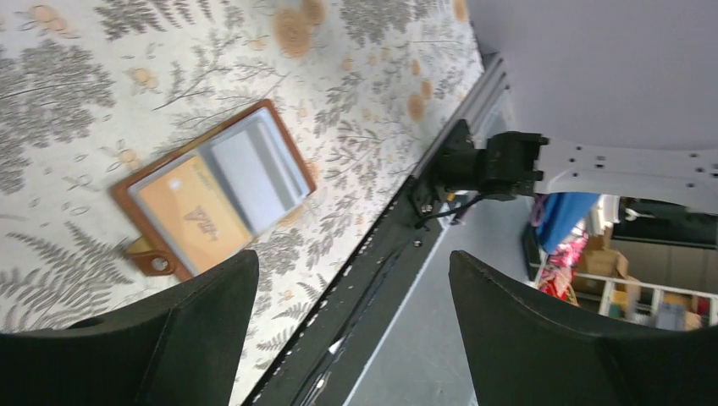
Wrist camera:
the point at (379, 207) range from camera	47.5 cm
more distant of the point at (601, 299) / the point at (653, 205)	The point at (601, 299)
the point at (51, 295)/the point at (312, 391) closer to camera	The point at (51, 295)
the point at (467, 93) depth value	63.4 cm
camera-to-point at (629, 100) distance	64.7 cm
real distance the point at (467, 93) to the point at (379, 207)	30.2 cm
